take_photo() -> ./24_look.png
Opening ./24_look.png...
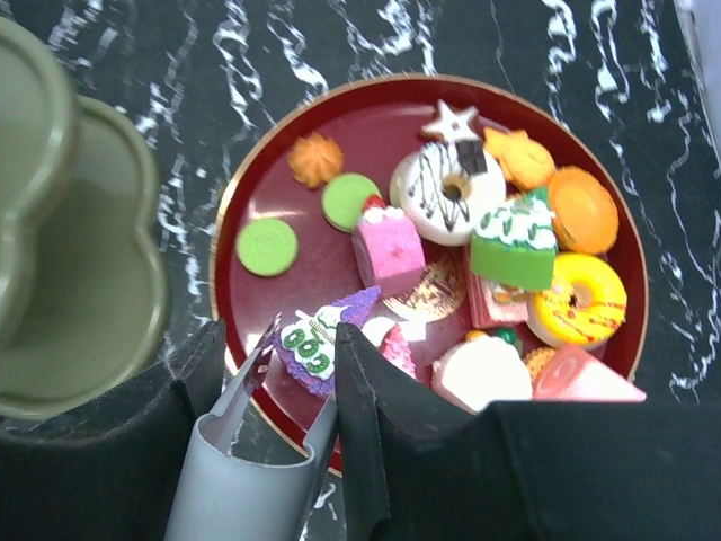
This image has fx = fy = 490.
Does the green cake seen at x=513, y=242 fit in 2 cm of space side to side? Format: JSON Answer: {"estimate": false}
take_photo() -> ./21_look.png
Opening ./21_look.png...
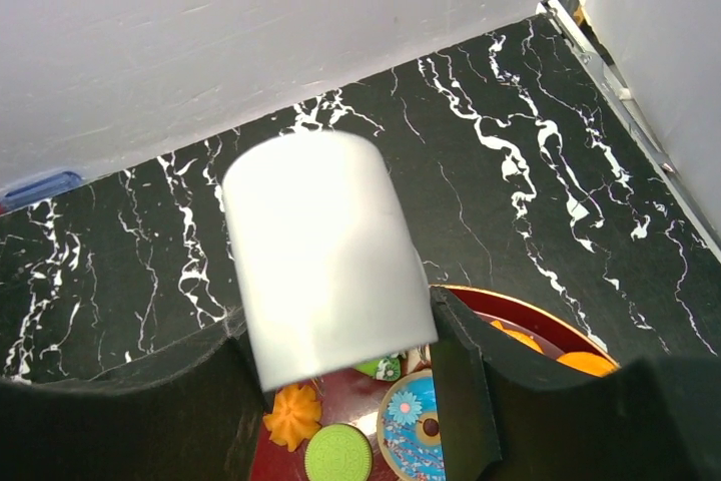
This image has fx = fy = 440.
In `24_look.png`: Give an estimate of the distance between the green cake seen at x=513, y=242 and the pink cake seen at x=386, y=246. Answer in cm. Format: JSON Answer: {"estimate_cm": 7.3}
